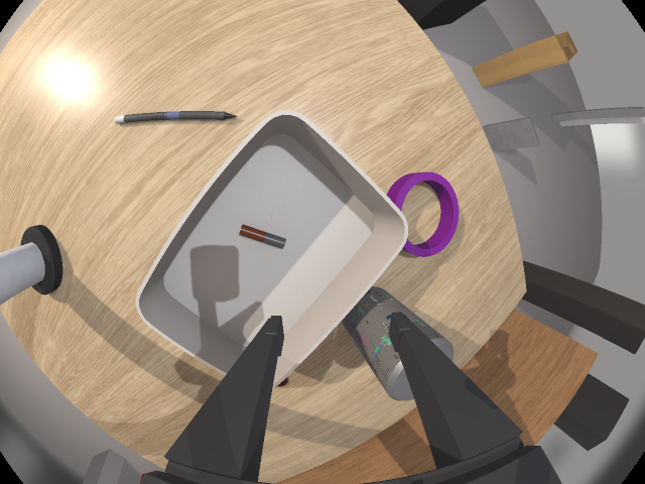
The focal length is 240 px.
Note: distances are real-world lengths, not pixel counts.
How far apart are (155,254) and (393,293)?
0.897 feet

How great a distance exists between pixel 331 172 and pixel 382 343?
16.4cm

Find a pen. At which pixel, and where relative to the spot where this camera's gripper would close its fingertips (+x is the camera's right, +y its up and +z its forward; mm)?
(173,116), offset (-152, 175, 28)

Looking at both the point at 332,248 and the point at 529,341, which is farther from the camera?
the point at 529,341

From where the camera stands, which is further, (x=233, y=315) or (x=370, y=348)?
(x=233, y=315)

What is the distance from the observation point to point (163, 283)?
0.209 metres

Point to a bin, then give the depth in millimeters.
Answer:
(264, 277), 234 millimeters

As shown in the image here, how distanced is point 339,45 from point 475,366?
0.654m

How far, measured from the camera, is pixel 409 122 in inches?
9.49

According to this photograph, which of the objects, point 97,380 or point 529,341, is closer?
point 97,380

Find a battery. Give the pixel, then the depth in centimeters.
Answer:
[262, 236], 21.5 centimeters

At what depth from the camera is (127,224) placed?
0.625 feet

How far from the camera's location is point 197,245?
212mm

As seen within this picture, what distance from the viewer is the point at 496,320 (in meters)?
0.357

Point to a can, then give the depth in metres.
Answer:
[377, 342], 0.183 metres

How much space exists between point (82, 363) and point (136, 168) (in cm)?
30.8

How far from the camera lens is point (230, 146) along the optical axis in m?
0.204

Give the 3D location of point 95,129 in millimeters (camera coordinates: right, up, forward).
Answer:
(-251, 124, 157)

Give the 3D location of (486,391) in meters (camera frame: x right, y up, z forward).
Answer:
(0.354, -0.323, 0.359)

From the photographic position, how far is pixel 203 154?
0.653 feet

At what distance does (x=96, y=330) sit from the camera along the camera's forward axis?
0.195 metres
